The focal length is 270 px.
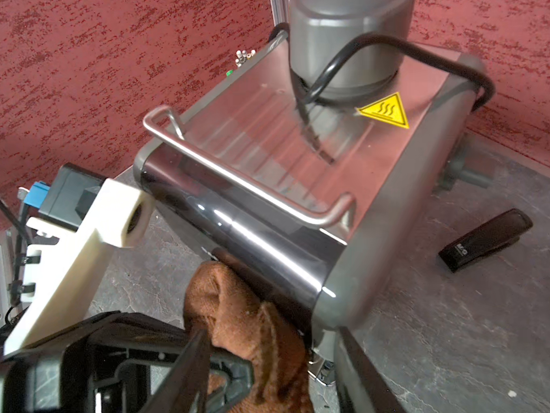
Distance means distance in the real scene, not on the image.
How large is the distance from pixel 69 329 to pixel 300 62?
19.2 cm

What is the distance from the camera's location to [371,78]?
17.3cm

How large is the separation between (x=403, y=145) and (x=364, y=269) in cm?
7.6

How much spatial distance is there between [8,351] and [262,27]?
743 mm

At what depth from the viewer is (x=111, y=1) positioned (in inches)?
17.72

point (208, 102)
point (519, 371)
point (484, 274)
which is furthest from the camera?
point (484, 274)

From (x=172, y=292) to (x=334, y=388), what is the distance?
0.858ft

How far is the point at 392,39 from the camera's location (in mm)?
152

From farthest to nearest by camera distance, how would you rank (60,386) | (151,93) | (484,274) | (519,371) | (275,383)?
(151,93)
(484,274)
(519,371)
(275,383)
(60,386)

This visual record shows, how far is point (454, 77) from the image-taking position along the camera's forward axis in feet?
0.593

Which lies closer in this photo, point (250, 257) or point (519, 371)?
point (250, 257)

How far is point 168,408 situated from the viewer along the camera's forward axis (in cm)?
6.5

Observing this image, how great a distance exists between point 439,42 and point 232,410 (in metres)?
0.543

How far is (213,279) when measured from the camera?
0.169m

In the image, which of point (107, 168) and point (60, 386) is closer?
point (60, 386)

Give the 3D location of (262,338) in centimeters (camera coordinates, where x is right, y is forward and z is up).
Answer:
(-0.6, 13.7, -6.0)

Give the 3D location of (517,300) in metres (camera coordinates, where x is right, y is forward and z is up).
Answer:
(0.297, 0.349, -0.106)

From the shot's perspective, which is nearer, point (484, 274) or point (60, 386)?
point (60, 386)

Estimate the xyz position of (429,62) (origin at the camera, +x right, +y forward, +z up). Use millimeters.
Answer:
(97, 171, 85)

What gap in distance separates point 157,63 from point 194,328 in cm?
57.0

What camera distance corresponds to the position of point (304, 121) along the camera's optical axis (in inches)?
6.99

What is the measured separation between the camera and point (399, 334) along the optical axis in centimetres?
35.3

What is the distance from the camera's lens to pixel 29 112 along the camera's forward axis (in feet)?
1.529
